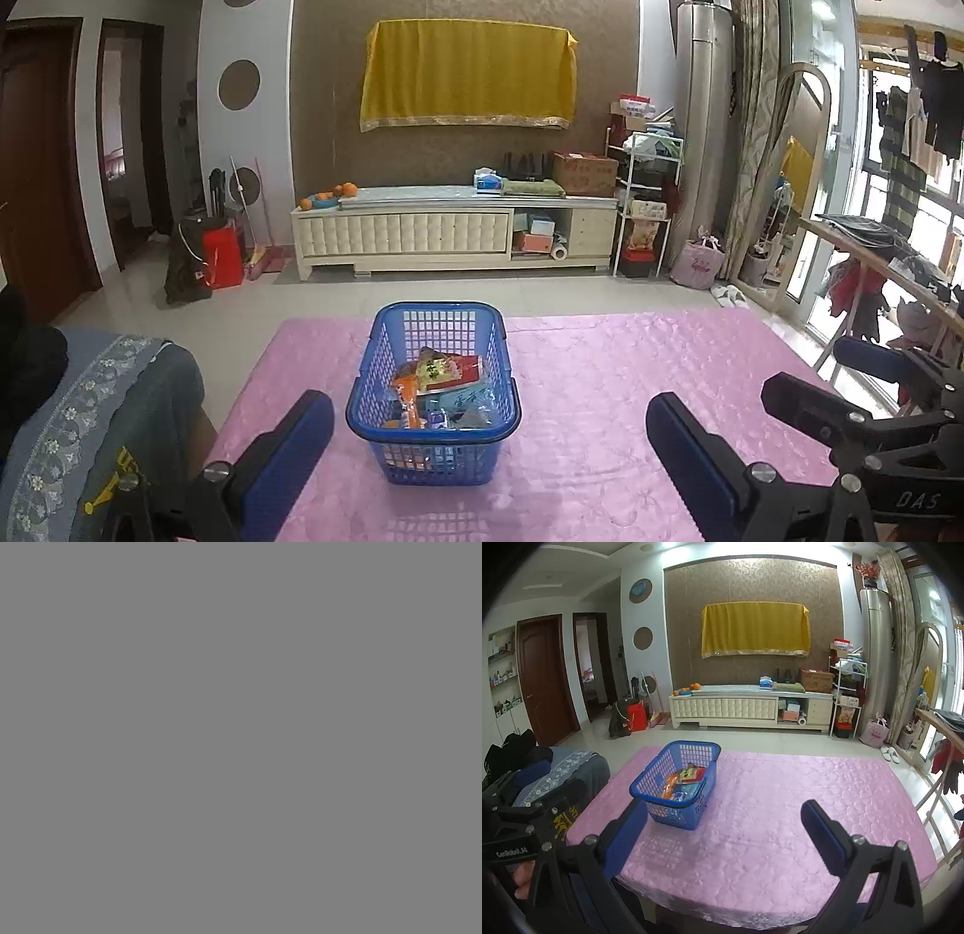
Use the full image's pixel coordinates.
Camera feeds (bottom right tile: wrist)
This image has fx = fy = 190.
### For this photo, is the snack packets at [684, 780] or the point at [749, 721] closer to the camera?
The snack packets at [684, 780].

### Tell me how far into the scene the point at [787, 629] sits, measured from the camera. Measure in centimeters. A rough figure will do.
About 156 centimeters.

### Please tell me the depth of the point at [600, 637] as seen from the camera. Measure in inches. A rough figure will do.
About 103 inches.

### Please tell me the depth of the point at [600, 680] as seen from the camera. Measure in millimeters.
About 3118 millimeters.

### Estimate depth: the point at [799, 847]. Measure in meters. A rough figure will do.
About 0.37 meters.

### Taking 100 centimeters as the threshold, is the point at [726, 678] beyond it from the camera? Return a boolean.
True

